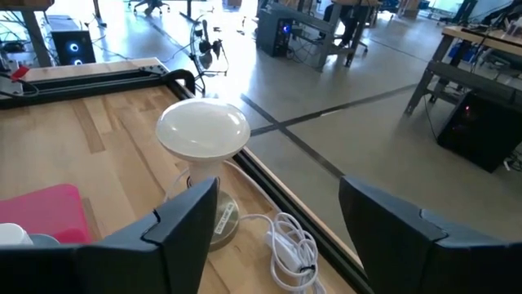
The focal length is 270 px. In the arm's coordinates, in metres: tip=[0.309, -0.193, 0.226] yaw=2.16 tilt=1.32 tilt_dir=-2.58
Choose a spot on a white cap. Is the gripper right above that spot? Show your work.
White cap: pixel (13, 233)
Going straight down, the gripper lands: below the picture
Gap right in the picture: about -0.147 m
Gap up in the picture: about 0.016 m
Picture right, in the arm's axes = (cos(yaw), sin(yaw)) = (cos(2.16), sin(2.16)) = (-0.556, 0.831)
Picture up, in the arm's axes = (-sin(yaw), cos(yaw)) = (-0.831, -0.556)
Move = gap right * picture right + gap up * picture up = -0.147 * (-0.556, 0.831) + 0.016 * (-0.831, -0.556) = (0.068, -0.131) m
Target = tip + move = (0.309, -0.193) + (0.068, -0.131) = (0.377, -0.324) m
Length of the move = sqrt(0.068^2 + (-0.131)^2) = 0.148 m
Lined up (within 0.02 m)? 0.148 >= 0.02, so no
